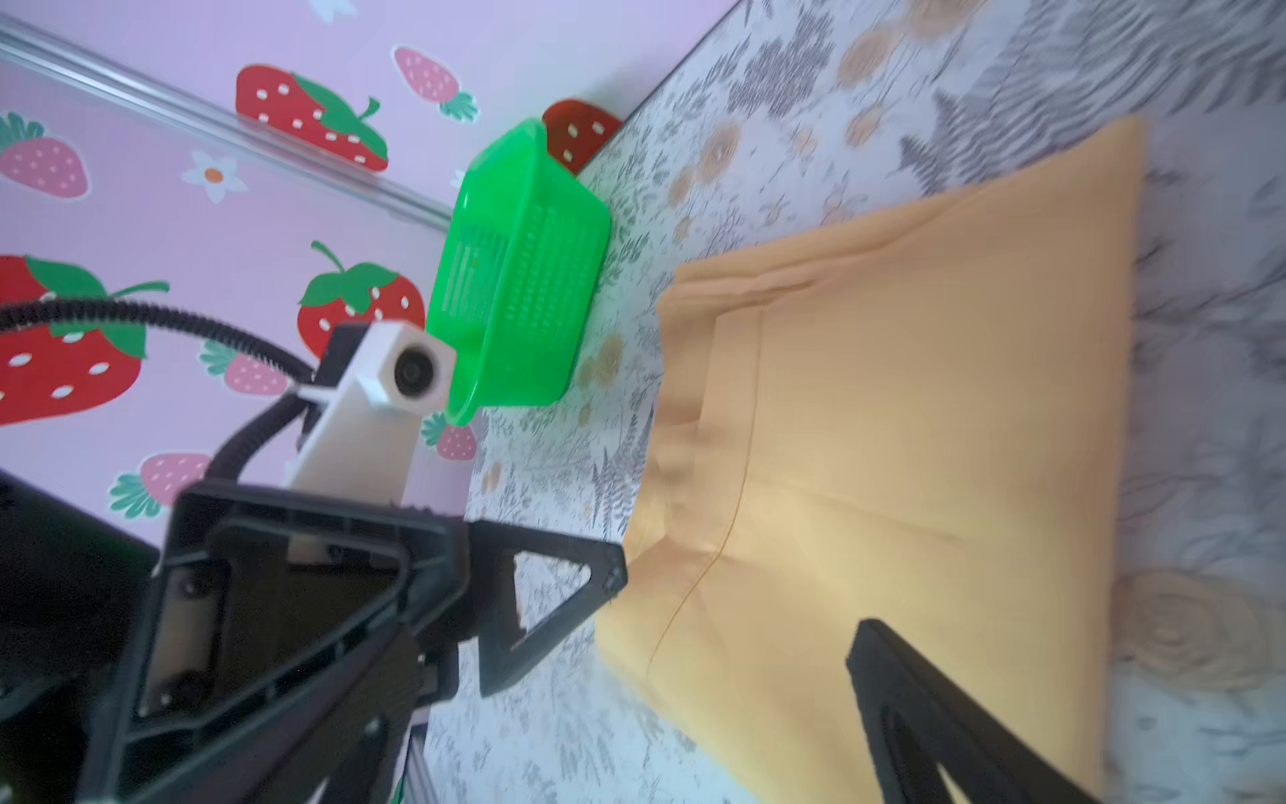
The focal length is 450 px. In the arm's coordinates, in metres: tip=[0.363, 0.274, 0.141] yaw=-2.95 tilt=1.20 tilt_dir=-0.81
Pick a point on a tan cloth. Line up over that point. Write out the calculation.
Tan cloth: pixel (891, 431)
Spot straight below the gripper: (929, 641)
Error right in the picture ≈ 0.015 m, ignoring height (the point only appears left of the landing spot because of the viewpoint)
Error up in the picture ≈ 0.065 m
Picture right, in the arm's axes = (cos(yaw), sin(yaw)) = (cos(-2.95), sin(-2.95)) = (-0.982, -0.190)
Picture up, in the arm's axes = (-sin(yaw), cos(yaw)) = (0.190, -0.982)
Move = error right × picture right + error up × picture up = 0.015 × (-0.982, -0.190) + 0.065 × (0.190, -0.982) = (-0.002, -0.067) m
Goal = tip + move = (0.363, 0.274) + (-0.002, -0.067) = (0.361, 0.207) m
Length of the move = √((-0.002)² + (-0.067)²) = 0.067 m
Lined up already (within 0.02 m)? 0.067 ≥ 0.02, so no
